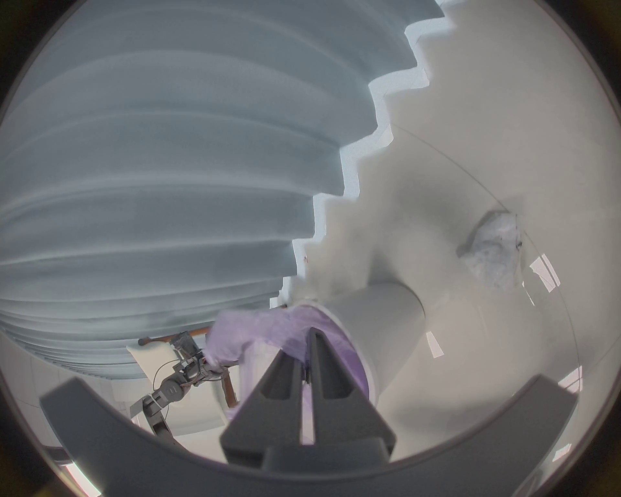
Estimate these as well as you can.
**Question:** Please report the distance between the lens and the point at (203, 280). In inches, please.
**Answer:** ~19.7 in

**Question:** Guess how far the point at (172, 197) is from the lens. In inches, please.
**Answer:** ~12.7 in

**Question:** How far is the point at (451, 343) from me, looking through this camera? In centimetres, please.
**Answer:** ~25.9 cm

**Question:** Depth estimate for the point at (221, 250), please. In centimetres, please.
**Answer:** ~54.1 cm

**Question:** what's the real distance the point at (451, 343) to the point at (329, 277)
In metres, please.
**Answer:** ~0.403 m

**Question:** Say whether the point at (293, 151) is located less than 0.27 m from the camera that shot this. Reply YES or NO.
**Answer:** NO

